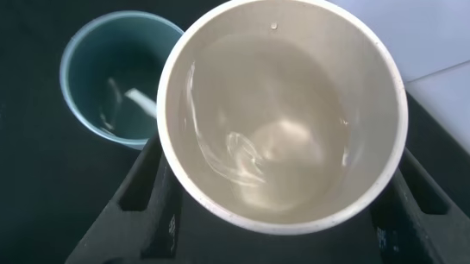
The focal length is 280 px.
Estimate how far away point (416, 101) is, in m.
0.344
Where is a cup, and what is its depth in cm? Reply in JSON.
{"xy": [282, 107], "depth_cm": 12.0}
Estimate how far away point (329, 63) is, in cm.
10.3
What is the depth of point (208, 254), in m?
0.245
